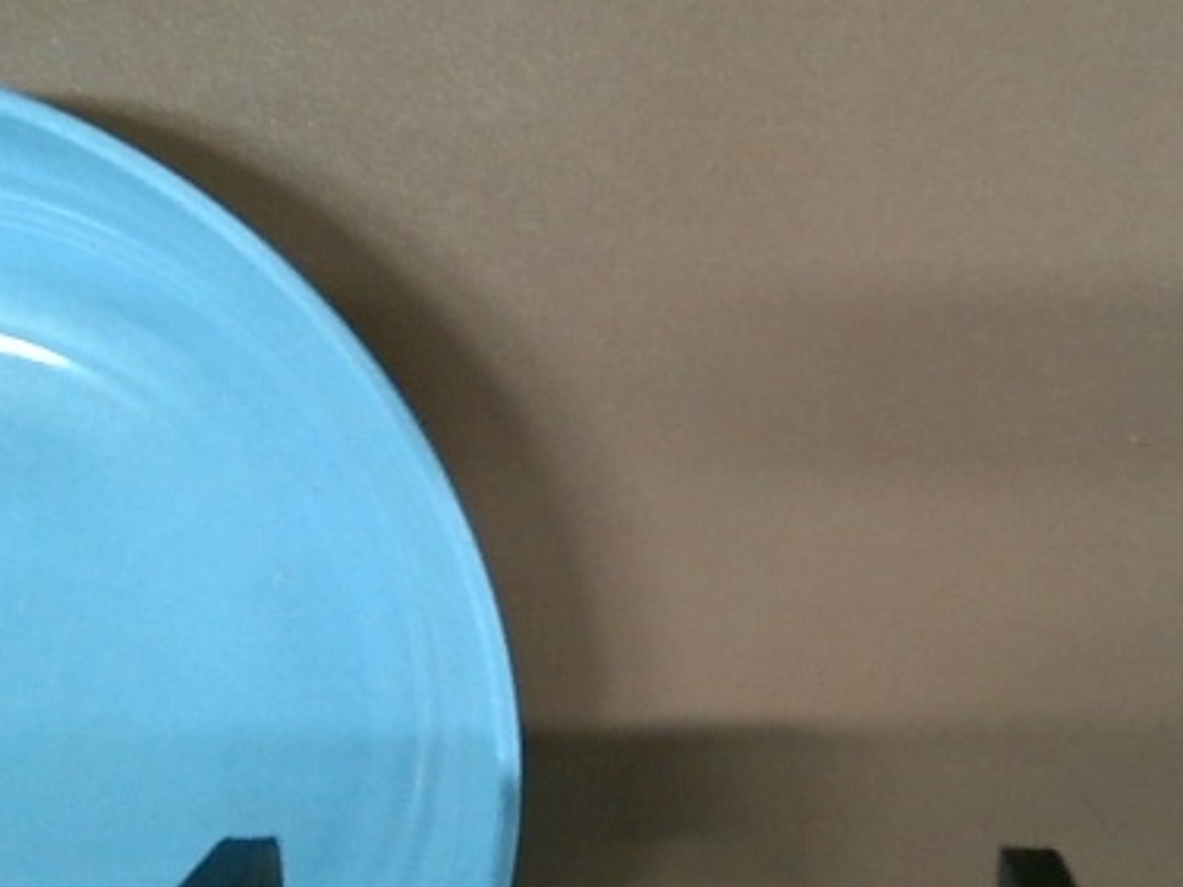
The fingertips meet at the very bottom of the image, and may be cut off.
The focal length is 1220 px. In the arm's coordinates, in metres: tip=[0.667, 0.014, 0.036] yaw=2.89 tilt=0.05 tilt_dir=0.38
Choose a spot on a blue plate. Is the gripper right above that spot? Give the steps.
Blue plate: at (105, 583)
Spot straight below the gripper: (674, 756)
Gap right in the image ≈ -0.090 m
Gap up in the image ≈ 0.032 m
Image right, in the arm's axes = (cos(yaw), sin(yaw)) = (cos(2.89), sin(2.89)) = (-0.969, 0.249)
Image up, in the arm's axes = (-sin(yaw), cos(yaw)) = (-0.249, -0.969)
Move = gap right × image right + gap up × image up = -0.090 × (-0.969, 0.249) + 0.032 × (-0.249, -0.969) = (0.079, -0.053) m
Goal = tip + move = (0.667, 0.014) + (0.079, -0.053) = (0.746, -0.039) m
Length of the move = √(0.079² + (-0.053)²) = 0.095 m
Lined up (within 0.02 m)? 0.095 ≥ 0.02, so no
